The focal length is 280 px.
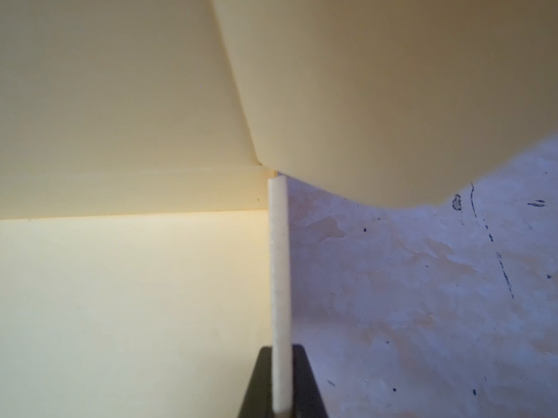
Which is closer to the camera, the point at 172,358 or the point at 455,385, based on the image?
the point at 172,358

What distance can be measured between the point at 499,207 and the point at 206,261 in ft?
1.045

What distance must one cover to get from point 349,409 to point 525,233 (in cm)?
23.4

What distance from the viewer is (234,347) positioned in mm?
113

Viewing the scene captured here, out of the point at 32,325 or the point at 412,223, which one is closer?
the point at 32,325

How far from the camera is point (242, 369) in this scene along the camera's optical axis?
110 millimetres

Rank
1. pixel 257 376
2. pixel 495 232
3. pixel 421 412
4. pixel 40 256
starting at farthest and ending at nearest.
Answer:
pixel 495 232 > pixel 421 412 > pixel 40 256 > pixel 257 376

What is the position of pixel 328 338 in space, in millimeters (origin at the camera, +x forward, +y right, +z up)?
(251, 43, -108)

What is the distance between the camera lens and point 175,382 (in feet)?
0.370

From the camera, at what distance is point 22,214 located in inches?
5.27

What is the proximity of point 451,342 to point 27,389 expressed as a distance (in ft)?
0.916

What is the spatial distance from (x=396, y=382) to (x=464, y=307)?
88 mm

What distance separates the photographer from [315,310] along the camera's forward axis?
0.872 ft

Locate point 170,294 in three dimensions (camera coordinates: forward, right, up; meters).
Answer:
(0.123, -0.048, -0.035)

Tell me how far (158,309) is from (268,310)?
0.049 metres

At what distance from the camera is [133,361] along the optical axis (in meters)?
0.117

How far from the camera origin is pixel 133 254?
0.130m

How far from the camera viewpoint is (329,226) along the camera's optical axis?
0.315 meters

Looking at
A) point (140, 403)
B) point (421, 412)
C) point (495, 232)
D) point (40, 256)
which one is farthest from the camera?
point (495, 232)

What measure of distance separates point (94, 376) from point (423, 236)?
28.9 centimetres

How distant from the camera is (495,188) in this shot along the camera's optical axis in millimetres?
312

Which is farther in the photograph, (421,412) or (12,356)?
(421,412)

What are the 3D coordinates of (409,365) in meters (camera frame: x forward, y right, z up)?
(0.230, 0.106, -0.120)
